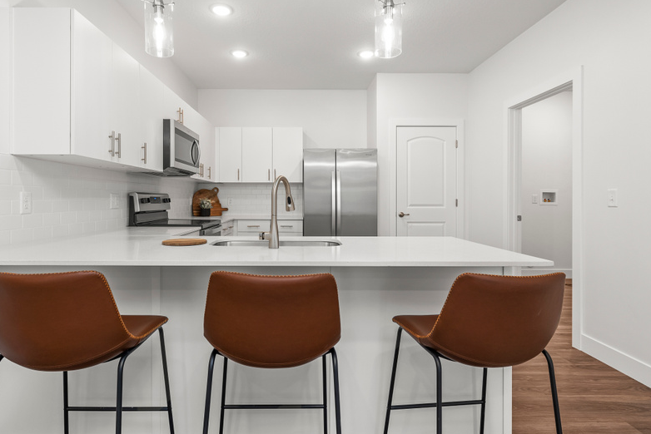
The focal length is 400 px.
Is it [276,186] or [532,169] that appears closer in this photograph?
[276,186]

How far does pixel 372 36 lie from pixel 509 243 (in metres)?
2.32

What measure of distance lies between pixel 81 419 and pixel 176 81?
3.39 meters

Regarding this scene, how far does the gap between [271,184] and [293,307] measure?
3776 mm

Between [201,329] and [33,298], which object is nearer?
[33,298]

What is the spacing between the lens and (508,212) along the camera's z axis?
152 inches

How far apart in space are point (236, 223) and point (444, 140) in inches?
102

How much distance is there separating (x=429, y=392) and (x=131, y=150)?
2.12 metres

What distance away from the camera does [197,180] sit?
4.41 meters

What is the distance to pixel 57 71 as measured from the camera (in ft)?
5.84

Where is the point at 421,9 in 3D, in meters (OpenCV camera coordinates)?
(0.73, -1.58, 2.97)

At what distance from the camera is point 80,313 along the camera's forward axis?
3.87 ft

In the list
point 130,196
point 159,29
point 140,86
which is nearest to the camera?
point 159,29

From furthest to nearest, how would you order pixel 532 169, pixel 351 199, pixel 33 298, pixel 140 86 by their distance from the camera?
pixel 532 169
pixel 351 199
pixel 140 86
pixel 33 298

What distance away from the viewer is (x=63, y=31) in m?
1.77

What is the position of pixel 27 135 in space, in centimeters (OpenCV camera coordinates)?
(-140, -39, 181)

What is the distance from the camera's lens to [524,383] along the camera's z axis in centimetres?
239

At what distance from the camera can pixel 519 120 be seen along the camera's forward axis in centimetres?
383

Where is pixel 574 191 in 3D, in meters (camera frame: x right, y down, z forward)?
(1.80, -0.19, 2.92)

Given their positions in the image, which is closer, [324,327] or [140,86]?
[324,327]

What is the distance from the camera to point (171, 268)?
5.49 feet

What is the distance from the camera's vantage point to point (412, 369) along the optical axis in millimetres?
1746

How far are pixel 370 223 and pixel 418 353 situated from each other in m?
2.70
